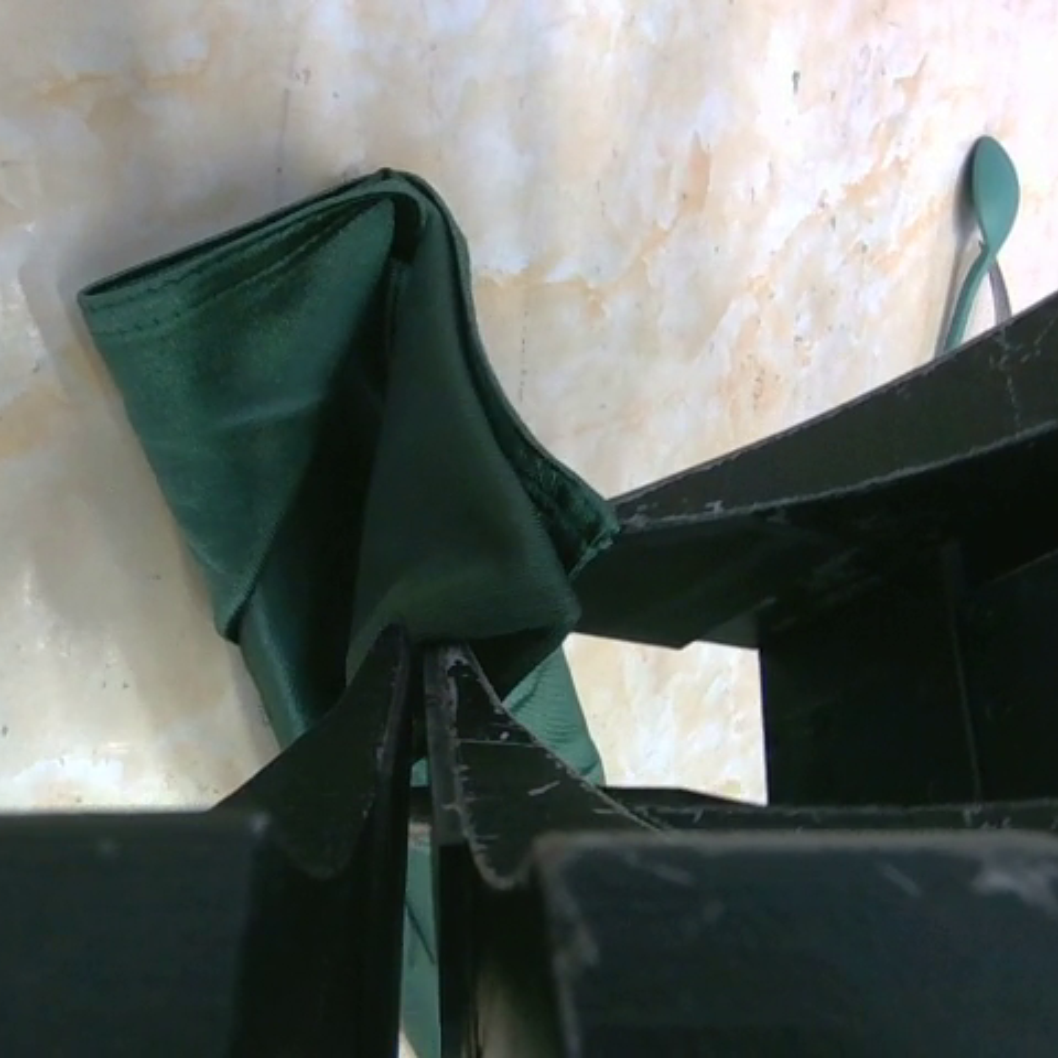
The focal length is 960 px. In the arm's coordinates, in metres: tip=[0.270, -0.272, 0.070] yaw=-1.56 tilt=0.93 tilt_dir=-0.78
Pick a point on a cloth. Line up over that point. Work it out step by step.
Cloth: at (375, 505)
Spot straight below the gripper: (265, 587)
Error right in the image ≈ 0.005 m
Error up in the image ≈ 0.020 m
Image right, in the arm's axes = (cos(yaw), sin(yaw)) = (cos(-1.56), sin(-1.56)) = (0.011, -1.000)
Image up, in the arm's axes = (-sin(yaw), cos(yaw)) = (1.000, 0.011)
Move = error right × image right + error up × image up = 0.005 × (0.011, -1.000) + 0.020 × (1.000, 0.011) = (0.020, -0.005) m
New position = tip + move = (0.270, -0.272) + (0.020, -0.005) = (0.290, -0.277) m
Distance to move = √(0.020² + (-0.005)²) = 0.021 m
Lined up to begin with (within 0.02 m)? 0.021 ≥ 0.02, so no
